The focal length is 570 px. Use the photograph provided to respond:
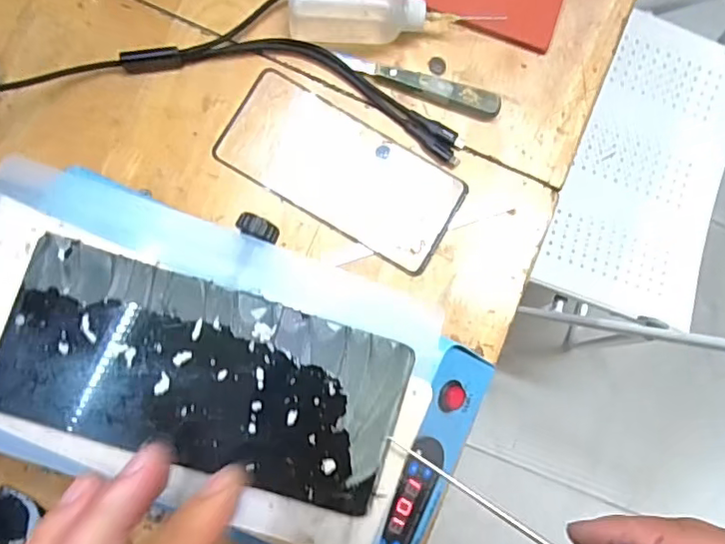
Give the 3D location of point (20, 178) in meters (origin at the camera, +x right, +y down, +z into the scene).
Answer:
(-0.132, -0.036, 0.222)

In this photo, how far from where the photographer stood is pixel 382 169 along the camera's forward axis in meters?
0.373

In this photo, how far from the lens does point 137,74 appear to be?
0.358 metres

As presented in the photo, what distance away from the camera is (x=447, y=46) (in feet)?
1.253

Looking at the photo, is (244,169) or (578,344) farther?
(578,344)

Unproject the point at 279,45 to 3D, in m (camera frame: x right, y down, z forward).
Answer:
(-0.054, -0.146, 0.371)

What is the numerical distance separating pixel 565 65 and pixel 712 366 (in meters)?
0.931

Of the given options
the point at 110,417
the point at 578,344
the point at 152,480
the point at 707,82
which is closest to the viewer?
the point at 152,480

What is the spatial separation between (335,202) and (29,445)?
0.218 m

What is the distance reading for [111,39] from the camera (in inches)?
14.25

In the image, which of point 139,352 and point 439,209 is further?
point 439,209

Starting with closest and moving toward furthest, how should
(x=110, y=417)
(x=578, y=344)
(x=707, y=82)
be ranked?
(x=110, y=417), (x=707, y=82), (x=578, y=344)

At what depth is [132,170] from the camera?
35.7 cm

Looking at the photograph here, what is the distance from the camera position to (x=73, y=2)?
0.360 metres

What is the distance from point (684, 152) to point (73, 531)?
2.475 ft

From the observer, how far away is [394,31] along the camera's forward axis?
1.181ft

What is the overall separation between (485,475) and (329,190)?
0.846m

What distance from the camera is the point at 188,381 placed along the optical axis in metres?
0.220

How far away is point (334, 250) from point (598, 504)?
975 millimetres

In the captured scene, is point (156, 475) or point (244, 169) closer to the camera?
point (156, 475)

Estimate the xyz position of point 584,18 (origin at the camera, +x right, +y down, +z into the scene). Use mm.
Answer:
(151, -173, 389)

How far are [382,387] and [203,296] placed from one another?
79 mm

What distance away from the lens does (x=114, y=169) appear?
0.356 m
